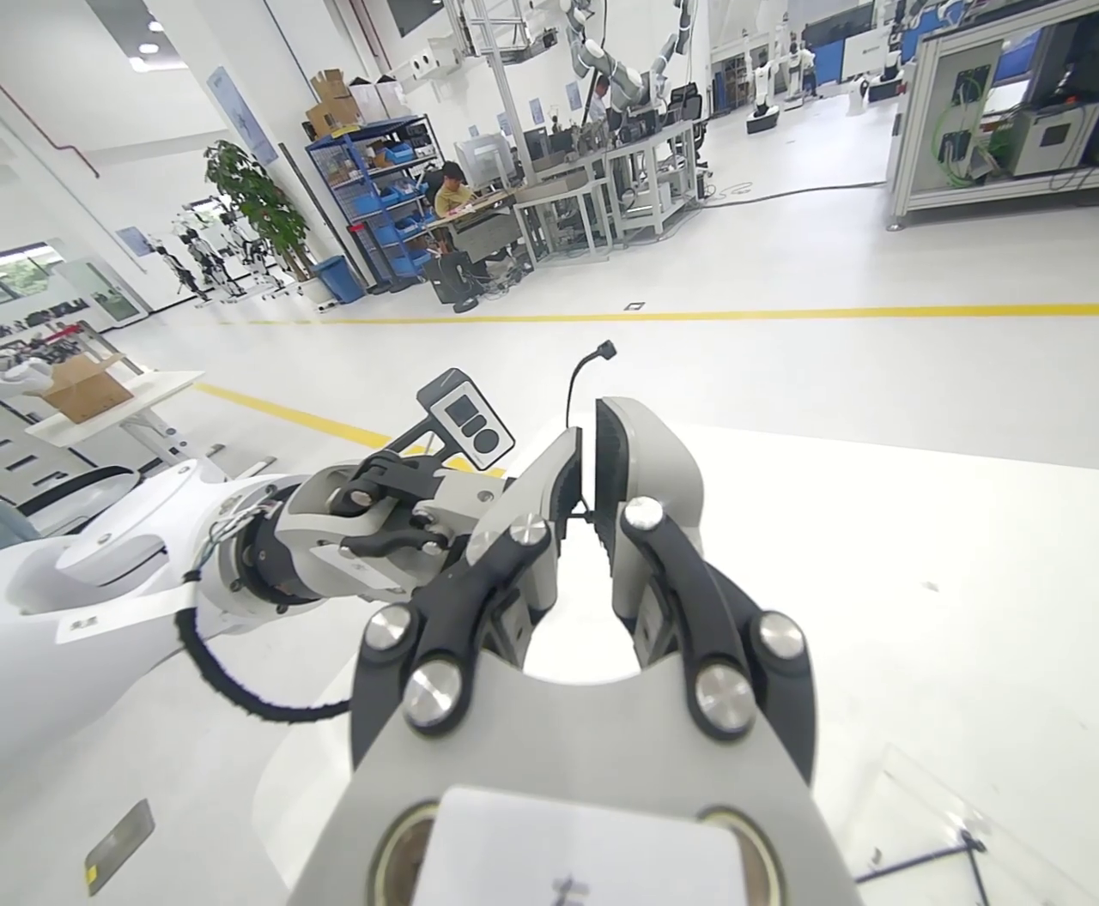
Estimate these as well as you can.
[request] Suppose the potted plant gets flicked horizontally so it crosses the whole picture before leaving. Does it go left or right?
[reply] Right
[request] Which side edge of the image, left or right, would the potted plant reach if pushed sideways along the longest route out?
[reply] Right
[request] If both were identical tools, which would look smaller to this wrist camera, the small white tag at pixel column 498, row 848 or the potted plant?
[reply] The potted plant
